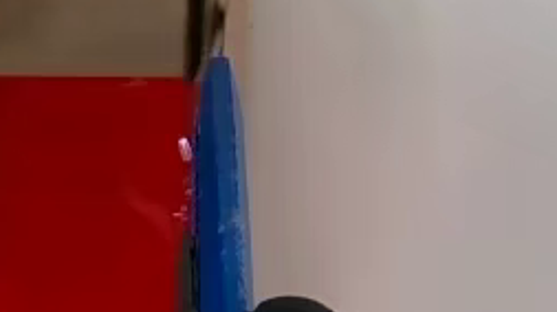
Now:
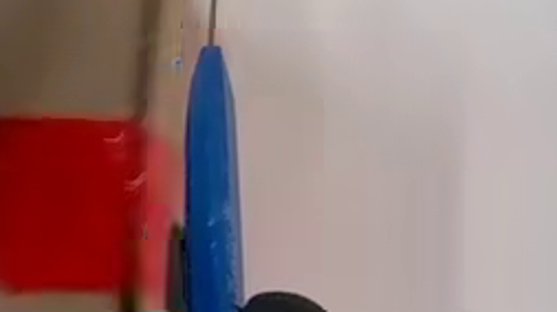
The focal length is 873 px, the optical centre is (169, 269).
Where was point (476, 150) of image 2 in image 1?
out of view
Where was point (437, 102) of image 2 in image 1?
out of view
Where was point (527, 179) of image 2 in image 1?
out of view
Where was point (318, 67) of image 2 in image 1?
out of view
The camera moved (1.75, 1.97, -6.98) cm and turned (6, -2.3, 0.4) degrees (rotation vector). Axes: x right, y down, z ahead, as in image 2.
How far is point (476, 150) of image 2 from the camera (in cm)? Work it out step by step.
In image 1: out of view, so can't triangulate
Depth by eye ≈ 27.0 cm
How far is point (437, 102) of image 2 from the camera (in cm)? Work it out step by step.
In image 1: out of view, so can't triangulate
Depth by eye ≈ 27.6 cm
